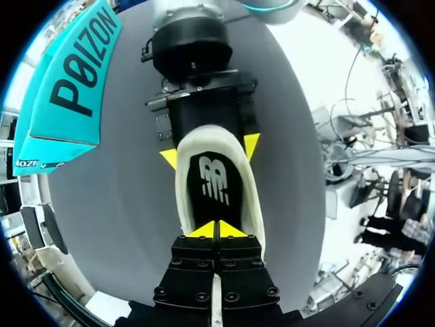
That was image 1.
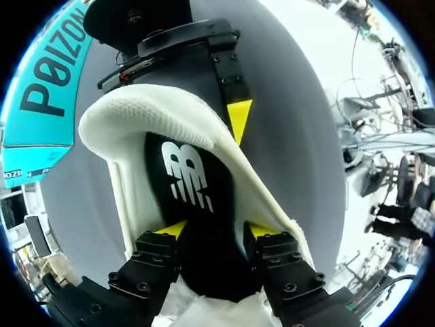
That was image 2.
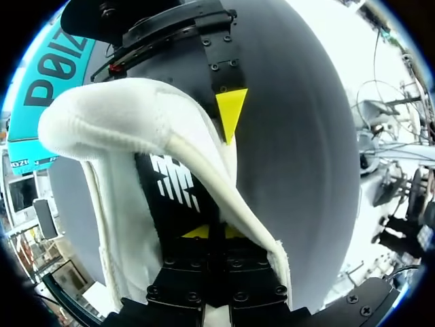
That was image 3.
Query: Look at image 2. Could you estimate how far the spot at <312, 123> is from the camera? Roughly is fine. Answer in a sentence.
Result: From where the picture was taken, the spot at <312, 123> is about 14 cm away.
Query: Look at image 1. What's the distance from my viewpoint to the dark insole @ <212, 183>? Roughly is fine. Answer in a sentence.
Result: The dark insole @ <212, 183> appears at a camera distance of 16 cm.
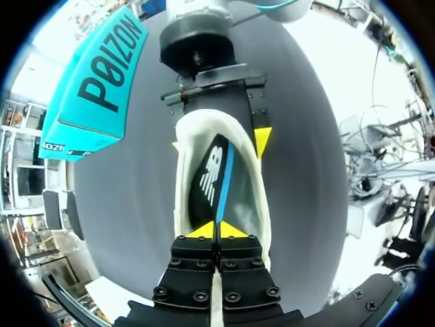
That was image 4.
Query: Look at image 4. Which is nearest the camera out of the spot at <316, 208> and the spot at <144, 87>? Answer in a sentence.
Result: Comparing how far the spot at <316, 208> and the spot at <144, 87> are from the camera, the nearer is the spot at <316, 208>.
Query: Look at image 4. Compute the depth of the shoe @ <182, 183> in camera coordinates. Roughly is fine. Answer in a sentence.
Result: In camera coordinates, the shoe @ <182, 183> has a depth of 13 cm.
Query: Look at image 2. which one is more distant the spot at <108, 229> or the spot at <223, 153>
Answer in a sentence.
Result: Of the spot at <108, 229> and the spot at <223, 153>, the one farther from the camera is the spot at <108, 229>.
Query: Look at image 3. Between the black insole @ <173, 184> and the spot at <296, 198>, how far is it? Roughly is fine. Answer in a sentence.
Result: The 3D distance between the spot at <296, 198> and the black insole @ <173, 184> comes to 11 cm.
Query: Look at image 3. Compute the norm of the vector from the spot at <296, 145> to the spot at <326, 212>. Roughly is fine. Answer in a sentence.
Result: The 3D distance between the spot at <296, 145> and the spot at <326, 212> comes to 9 cm.
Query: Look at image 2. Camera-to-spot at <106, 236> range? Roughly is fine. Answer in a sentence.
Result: Along the camera's viewing axis, the spot at <106, 236> is 16 cm out.
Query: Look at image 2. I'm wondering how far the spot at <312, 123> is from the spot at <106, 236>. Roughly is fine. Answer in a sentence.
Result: The estimated distance from the spot at <312, 123> to the spot at <106, 236> is 34 cm.
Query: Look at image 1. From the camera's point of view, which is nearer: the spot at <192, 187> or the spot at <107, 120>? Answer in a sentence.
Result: In the comparison between the spot at <192, 187> and the spot at <107, 120>, the closer to the camera is the spot at <192, 187>.
